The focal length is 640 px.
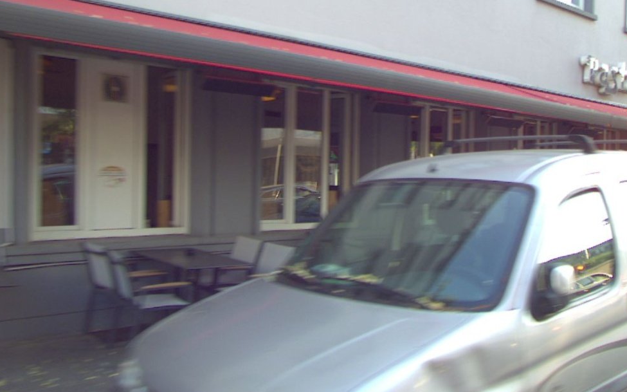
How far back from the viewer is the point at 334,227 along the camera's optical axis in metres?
3.55

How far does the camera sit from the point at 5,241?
5646 millimetres

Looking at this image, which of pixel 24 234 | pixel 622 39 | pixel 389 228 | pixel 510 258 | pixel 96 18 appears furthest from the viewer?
pixel 622 39

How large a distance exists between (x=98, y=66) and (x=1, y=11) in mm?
2588

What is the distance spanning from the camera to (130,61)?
656 cm

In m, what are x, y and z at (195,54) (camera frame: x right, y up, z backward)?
(-0.85, 0.99, -4.63)

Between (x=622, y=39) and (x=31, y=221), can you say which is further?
(x=622, y=39)

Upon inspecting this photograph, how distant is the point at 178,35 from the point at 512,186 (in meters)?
2.63

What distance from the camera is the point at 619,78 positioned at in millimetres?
12689

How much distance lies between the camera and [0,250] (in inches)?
221

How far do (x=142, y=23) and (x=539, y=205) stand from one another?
2.88 meters

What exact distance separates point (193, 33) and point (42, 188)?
2687 mm

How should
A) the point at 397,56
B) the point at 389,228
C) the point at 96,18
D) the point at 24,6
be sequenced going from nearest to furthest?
the point at 389,228 → the point at 24,6 → the point at 96,18 → the point at 397,56

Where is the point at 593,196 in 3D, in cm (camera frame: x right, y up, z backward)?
(147, 0, -334)

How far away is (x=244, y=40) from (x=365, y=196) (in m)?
2.43

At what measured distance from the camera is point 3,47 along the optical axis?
5.61m

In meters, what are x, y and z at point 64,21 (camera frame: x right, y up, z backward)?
(-1.57, 1.06, -4.04)

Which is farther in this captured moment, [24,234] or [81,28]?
[24,234]

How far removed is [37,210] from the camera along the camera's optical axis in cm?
628

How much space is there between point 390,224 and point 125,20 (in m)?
2.34

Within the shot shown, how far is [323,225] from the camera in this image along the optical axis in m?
3.62

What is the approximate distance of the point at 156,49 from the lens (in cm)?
444

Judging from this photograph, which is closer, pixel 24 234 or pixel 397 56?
pixel 24 234
